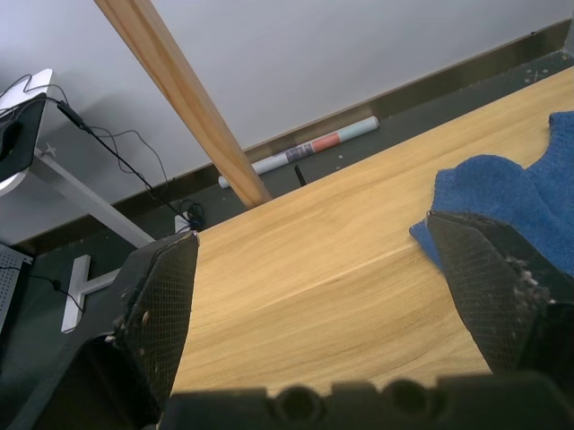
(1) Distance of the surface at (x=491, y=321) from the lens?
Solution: Roughly 7.6cm from the viewpoint.
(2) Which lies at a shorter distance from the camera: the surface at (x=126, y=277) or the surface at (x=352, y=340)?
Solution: The nearer one is the surface at (x=126, y=277).
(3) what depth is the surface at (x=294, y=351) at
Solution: Its depth is about 28.0cm.
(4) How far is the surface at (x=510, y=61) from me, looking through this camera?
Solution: That's 115.1cm.
